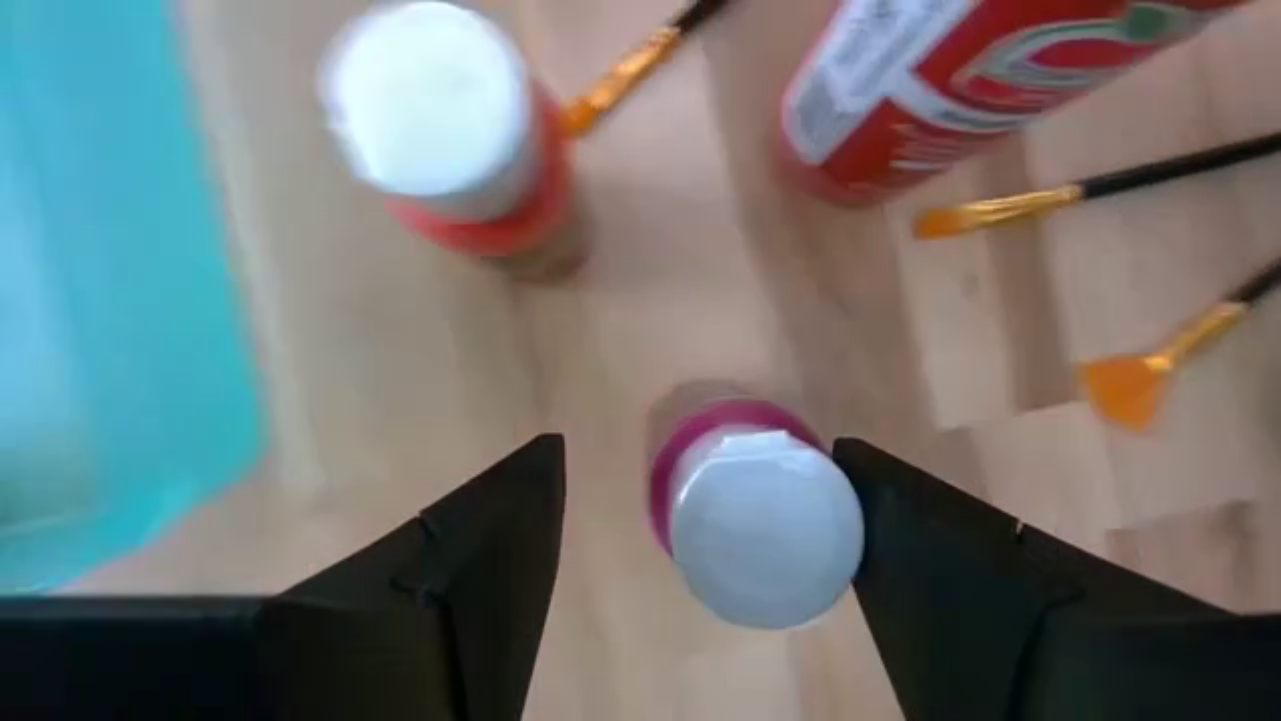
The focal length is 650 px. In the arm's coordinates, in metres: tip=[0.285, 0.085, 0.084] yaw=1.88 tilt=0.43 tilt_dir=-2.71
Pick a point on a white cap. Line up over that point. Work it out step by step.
White cap: at (767, 511)
Where the gripper would land: (704, 478)
Error right in the picture ≈ 0.008 m
Error up in the picture ≈ -0.004 m
Picture right, in the arm's axes = (cos(yaw), sin(yaw)) = (cos(1.88), sin(1.88)) = (-0.304, 0.953)
Picture up, in the arm's axes = (-sin(yaw), cos(yaw)) = (-0.953, -0.304)
Move = error right · picture right + error up · picture up = 0.008 · (-0.304, 0.953) + (-0.004) · (-0.953, -0.304) = (0.001, 0.009) m
New position = tip + move = (0.285, 0.085) + (0.001, 0.009) = (0.286, 0.094) m
Distance to move = √(0.001² + 0.009²) = 0.009 m
Lined up before the move (within 0.02 m)? 0.009 < 0.02, so yes
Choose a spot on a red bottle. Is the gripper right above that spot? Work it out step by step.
Red bottle: at (927, 77)
Where the gripper would land: (704, 478)
Error right in the picture ≈ 0.038 m
Error up in the picture ≈ 0.067 m
Picture right, in the arm's axes = (cos(yaw), sin(yaw)) = (cos(1.88), sin(1.88)) = (-0.304, 0.953)
Picture up, in the arm's axes = (-sin(yaw), cos(yaw)) = (-0.953, -0.304)
Move = error right · picture right + error up · picture up = 0.038 · (-0.304, 0.953) + 0.067 · (-0.953, -0.304) = (-0.075, 0.016) m
New position = tip + move = (0.285, 0.085) + (-0.075, 0.016) = (0.210, 0.101) m
Distance to move = √((-0.075)² + 0.016²) = 0.077 m
Lined up (within 0.02 m)? 0.077 ≥ 0.02, so no
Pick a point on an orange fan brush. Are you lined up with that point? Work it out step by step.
Orange fan brush: at (1127, 379)
Where the gripper would land: (704, 478)
Error right in the picture ≈ 0.128 m
Error up in the picture ≈ 0.020 m
Picture right, in the arm's axes = (cos(yaw), sin(yaw)) = (cos(1.88), sin(1.88)) = (-0.304, 0.953)
Picture up, in the arm's axes = (-sin(yaw), cos(yaw)) = (-0.953, -0.304)
Move = error right · picture right + error up · picture up = 0.128 · (-0.304, 0.953) + 0.020 · (-0.953, -0.304) = (-0.058, 0.116) m
New position = tip + move = (0.285, 0.085) + (-0.058, 0.116) = (0.227, 0.201) m
Distance to move = √((-0.058)² + 0.116²) = 0.130 m
Lined up (within 0.02 m)? 0.130 ≥ 0.02, so no
